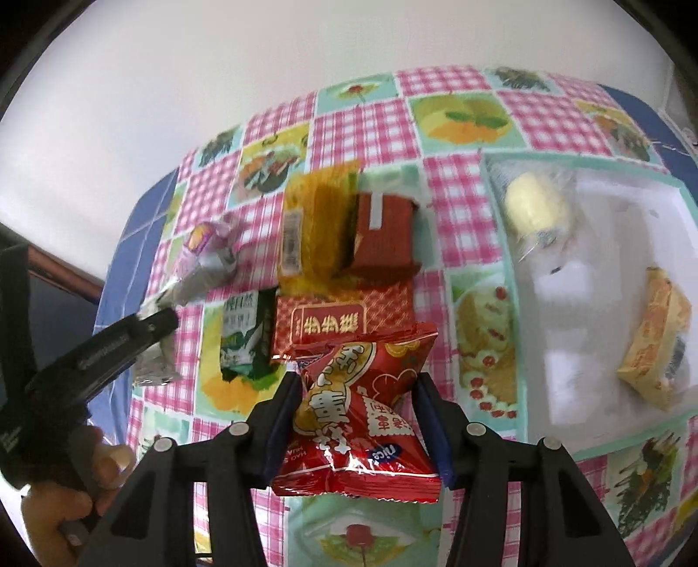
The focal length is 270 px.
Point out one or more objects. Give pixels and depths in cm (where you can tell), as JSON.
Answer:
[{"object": "yellow-wrapped cake", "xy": [314, 227], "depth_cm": 18.2}, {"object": "green biscuit packet", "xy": [244, 336], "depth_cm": 19.9}, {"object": "red patterned packet", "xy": [345, 318], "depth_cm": 19.4}, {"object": "dark red box", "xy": [384, 235], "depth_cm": 18.5}, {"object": "orange packet", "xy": [659, 340]}, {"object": "red snack bag", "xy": [362, 410], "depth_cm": 9.2}]

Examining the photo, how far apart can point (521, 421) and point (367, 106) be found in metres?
0.370

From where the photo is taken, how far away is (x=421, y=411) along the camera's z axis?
0.101m

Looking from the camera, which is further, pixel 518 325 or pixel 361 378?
pixel 518 325

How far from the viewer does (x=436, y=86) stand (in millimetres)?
249

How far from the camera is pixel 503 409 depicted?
147mm

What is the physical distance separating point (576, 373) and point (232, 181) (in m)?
0.429

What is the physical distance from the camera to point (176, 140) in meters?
0.379

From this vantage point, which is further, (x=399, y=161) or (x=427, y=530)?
(x=399, y=161)

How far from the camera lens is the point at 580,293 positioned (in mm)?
145

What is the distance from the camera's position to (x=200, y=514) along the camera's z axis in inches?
6.96

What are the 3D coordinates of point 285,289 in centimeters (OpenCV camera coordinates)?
(-5.9, -1.5, 22.3)

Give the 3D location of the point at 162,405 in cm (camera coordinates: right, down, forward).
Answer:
(-22.9, 11.7, 24.5)

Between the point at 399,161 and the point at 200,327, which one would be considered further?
the point at 200,327

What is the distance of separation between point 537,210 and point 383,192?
0.138 m

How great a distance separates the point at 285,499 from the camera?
0.541 ft

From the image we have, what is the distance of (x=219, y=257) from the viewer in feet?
0.782

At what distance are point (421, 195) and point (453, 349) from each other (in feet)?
0.445
